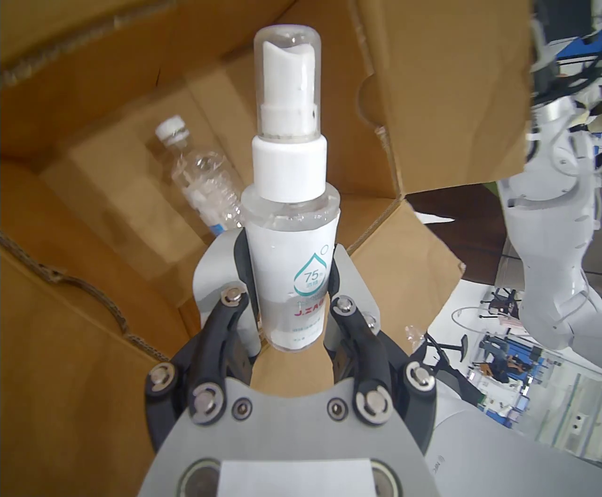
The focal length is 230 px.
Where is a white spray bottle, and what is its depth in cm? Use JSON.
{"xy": [291, 211], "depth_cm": 8.8}
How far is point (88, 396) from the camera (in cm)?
9.7
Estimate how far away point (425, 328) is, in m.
0.245
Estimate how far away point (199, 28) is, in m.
0.159
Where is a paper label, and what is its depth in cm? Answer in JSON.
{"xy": [291, 263], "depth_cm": 9.7}
